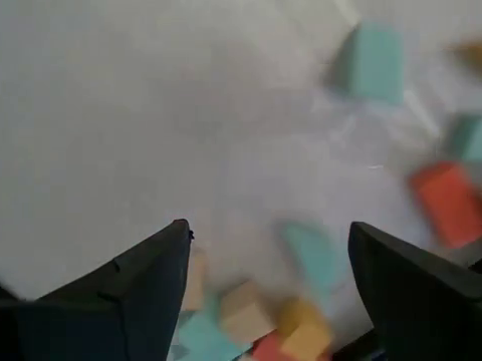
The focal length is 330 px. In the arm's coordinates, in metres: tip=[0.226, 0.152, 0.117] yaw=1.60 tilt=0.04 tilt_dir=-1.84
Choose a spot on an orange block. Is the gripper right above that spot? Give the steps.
Orange block: at (445, 190)
Going straight down, the gripper lands at: (264, 144)
Gap right in the image ≈ 0.126 m
Gap up in the image ≈ -0.028 m
Image right, in the arm's axes = (cos(yaw), sin(yaw)) = (cos(1.60), sin(1.60)) = (-0.029, 1.000)
Image up, in the arm's axes = (-sin(yaw), cos(yaw)) = (-1.000, -0.029)
Move = gap right * image right + gap up * image up = 0.126 * (-0.029, 1.000) + (-0.028) * (-1.000, -0.029) = (0.024, 0.127) m
Target = tip + move = (0.226, 0.152) + (0.024, 0.127) = (0.250, 0.279) m
Distance to move = sqrt(0.024^2 + 0.127^2) = 0.129 m
Lined up (within 0.02 m)? 0.129 >= 0.02, so no
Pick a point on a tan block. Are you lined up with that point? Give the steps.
Tan block: at (246, 320)
Going straight down, the gripper lands at: (264, 144)
Gap right in the image ≈ -0.011 m
Gap up in the image ≈ -0.128 m
Image right, in the arm's axes = (cos(yaw), sin(yaw)) = (cos(1.60), sin(1.60)) = (-0.029, 1.000)
Image up, in the arm's axes = (-sin(yaw), cos(yaw)) = (-1.000, -0.029)
Move = gap right * image right + gap up * image up = -0.011 * (-0.029, 1.000) + (-0.128) * (-1.000, -0.029) = (0.128, -0.007) m
Target = tip + move = (0.226, 0.152) + (0.128, -0.007) = (0.354, 0.145) m
Distance to move = sqrt(0.128^2 + (-0.007)^2) = 0.128 m
Lined up (within 0.02 m)? 0.128 >= 0.02, so no
